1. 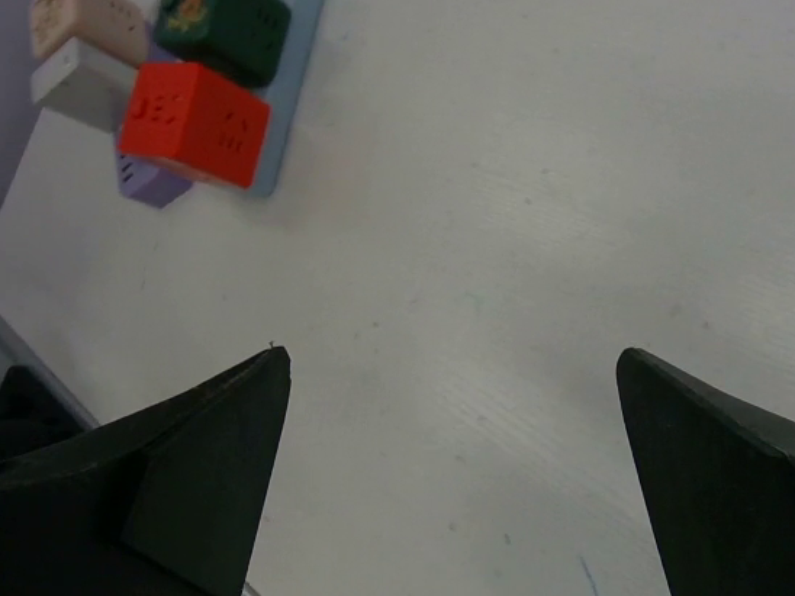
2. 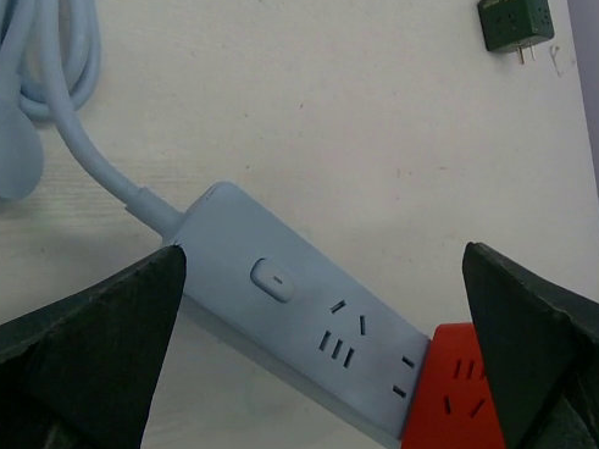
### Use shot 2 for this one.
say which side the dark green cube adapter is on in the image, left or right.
right

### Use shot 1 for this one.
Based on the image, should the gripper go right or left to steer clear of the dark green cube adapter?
right

